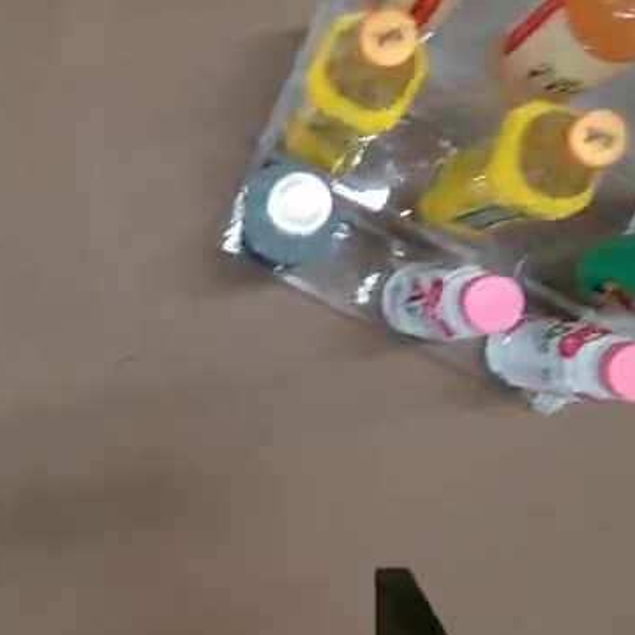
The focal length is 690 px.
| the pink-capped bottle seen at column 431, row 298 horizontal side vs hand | right |
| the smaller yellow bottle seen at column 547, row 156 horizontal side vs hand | right |
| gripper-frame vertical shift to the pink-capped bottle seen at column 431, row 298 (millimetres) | 41 up |
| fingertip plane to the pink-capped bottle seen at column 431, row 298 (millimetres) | 361 |
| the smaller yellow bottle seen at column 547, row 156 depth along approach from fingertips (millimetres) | 228 |
